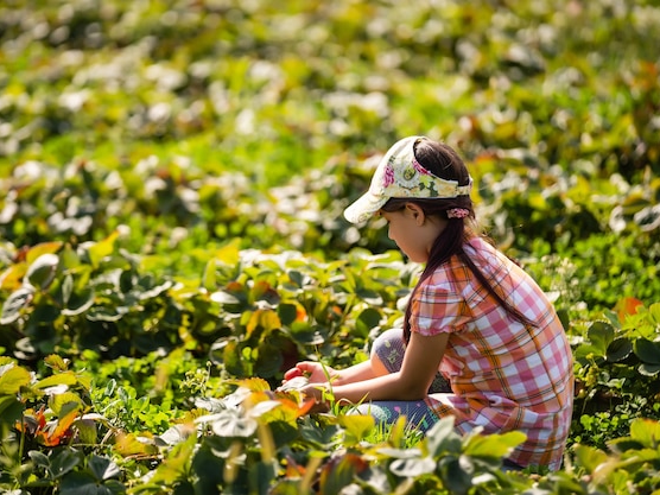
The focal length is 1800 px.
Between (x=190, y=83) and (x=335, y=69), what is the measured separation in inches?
46.0

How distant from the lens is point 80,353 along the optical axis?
696cm

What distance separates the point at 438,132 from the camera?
10.7 meters

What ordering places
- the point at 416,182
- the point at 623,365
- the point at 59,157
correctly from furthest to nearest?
1. the point at 59,157
2. the point at 623,365
3. the point at 416,182

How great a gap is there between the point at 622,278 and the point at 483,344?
8.69ft

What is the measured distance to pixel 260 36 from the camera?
16.0 meters

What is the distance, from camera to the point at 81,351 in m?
6.96

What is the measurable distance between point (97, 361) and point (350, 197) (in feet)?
7.75

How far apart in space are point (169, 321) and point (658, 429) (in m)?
2.95

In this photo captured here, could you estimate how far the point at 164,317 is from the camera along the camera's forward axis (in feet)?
22.8

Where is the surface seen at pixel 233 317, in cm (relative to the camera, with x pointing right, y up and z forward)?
(-35, -26, 657)

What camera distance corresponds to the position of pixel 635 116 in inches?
383

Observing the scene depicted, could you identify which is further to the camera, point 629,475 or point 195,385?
point 195,385

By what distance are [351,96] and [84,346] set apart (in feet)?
21.2

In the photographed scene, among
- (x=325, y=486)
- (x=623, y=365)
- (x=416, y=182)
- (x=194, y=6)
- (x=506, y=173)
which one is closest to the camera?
(x=325, y=486)

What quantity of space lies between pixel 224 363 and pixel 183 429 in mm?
1747

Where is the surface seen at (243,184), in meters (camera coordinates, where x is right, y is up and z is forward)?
(-0.49, 0.36, 10.27)

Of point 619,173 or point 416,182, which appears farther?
point 619,173

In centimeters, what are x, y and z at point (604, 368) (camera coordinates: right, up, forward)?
(89, -39, 580)

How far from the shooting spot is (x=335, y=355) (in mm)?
6477

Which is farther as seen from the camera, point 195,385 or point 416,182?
point 195,385

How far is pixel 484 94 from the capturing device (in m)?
12.1

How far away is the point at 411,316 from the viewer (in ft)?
15.9
